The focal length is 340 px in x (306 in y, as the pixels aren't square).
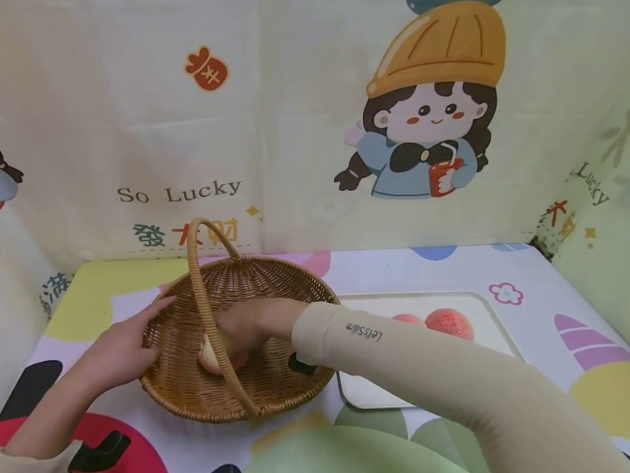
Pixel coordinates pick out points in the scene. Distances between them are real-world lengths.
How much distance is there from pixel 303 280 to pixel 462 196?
0.381 meters

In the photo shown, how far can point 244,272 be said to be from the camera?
561mm

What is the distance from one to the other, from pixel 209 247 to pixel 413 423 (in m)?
0.482

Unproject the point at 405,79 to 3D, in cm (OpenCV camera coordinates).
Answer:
(13.5, -26.4, 52.0)

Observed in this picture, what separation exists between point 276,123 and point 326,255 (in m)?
0.328

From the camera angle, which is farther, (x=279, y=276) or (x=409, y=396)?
(x=279, y=276)

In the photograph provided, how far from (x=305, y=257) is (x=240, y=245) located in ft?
0.475

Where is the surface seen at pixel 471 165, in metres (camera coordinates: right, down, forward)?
(0.286, -0.145, 0.643)

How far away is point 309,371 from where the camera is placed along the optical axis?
16.02 inches

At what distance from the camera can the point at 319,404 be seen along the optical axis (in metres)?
0.492

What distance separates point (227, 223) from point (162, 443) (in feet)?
1.310

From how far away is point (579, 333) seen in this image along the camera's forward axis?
2.035ft

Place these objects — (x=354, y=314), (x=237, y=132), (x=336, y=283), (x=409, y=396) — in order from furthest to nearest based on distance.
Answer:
(x=336, y=283) > (x=237, y=132) > (x=354, y=314) > (x=409, y=396)

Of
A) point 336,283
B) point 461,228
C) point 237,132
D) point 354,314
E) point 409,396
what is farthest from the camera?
point 461,228

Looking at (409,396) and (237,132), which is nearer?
(409,396)

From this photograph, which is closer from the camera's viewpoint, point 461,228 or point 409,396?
point 409,396

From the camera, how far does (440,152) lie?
1.995 feet

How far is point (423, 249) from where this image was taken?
0.760 metres

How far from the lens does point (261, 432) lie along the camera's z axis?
0.450m

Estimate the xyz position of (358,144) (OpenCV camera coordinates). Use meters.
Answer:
(0.073, -0.176, 0.585)

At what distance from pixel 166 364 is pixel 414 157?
0.549 metres

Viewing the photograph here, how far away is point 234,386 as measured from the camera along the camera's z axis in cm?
30.8

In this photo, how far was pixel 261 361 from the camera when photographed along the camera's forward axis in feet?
1.759
